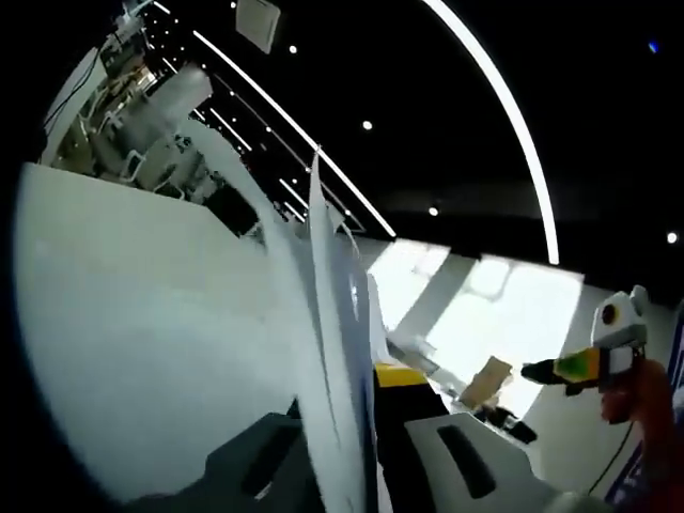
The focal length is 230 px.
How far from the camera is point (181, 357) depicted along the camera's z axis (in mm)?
194
